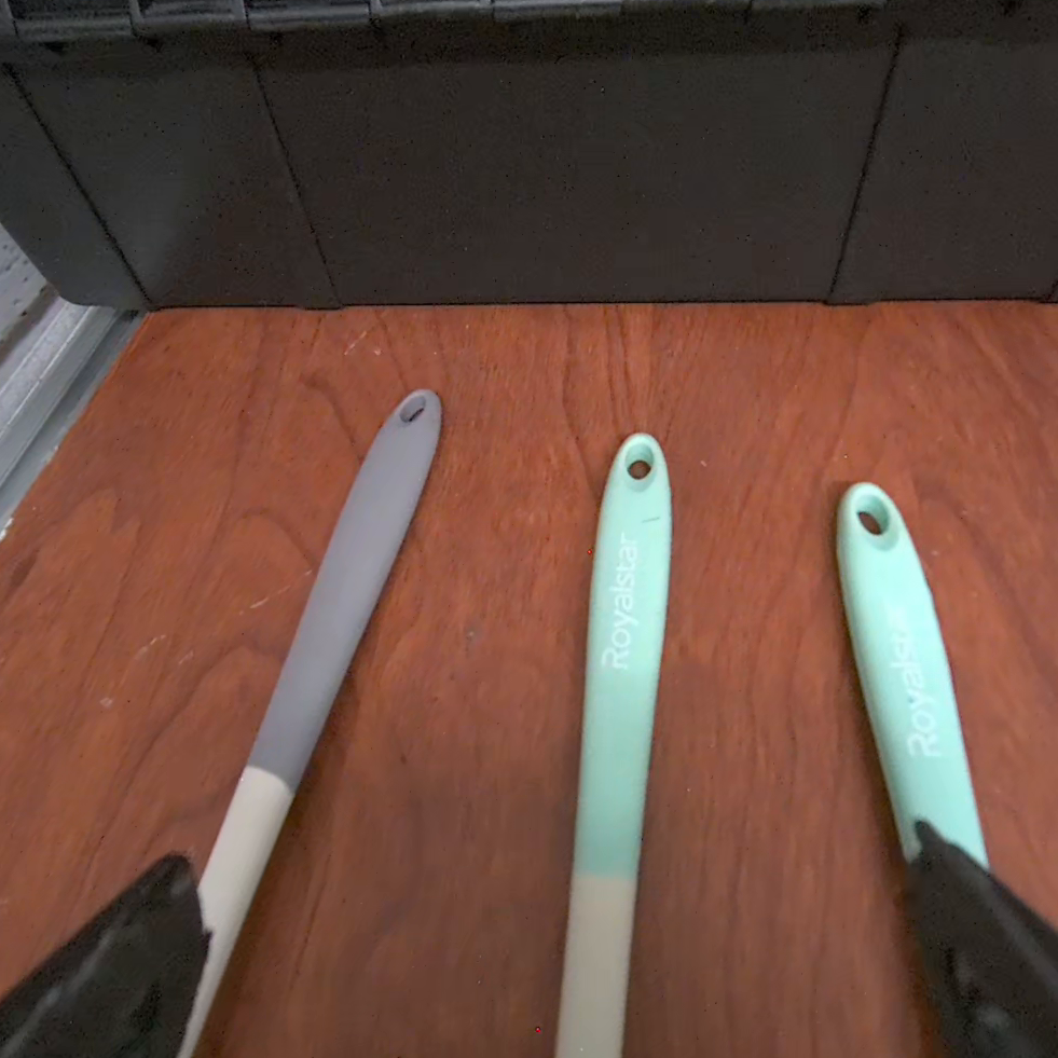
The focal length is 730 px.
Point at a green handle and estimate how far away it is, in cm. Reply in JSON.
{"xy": [632, 541], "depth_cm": 18.5}
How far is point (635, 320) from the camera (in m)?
0.26
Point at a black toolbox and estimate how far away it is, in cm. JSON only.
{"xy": [316, 47], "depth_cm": 18.3}
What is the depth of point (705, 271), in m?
0.24
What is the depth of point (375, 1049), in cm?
13.9
